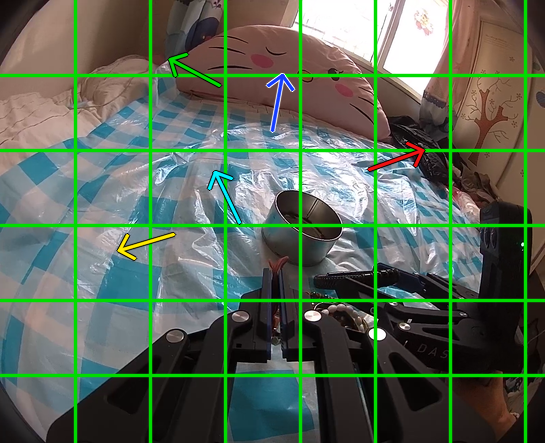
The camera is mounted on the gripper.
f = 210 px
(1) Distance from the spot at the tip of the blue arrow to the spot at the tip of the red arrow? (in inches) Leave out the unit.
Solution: 31.2
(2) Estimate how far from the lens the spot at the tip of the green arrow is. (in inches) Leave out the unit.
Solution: 23.8
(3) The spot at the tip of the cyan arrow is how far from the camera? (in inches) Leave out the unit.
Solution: 13.4
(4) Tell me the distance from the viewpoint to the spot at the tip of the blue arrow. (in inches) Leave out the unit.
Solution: 28.8
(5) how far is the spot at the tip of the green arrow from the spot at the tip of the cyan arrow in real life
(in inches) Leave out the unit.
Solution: 28.6
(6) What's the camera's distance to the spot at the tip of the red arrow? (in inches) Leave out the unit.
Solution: 33.2
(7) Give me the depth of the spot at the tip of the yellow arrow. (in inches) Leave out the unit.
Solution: 6.8
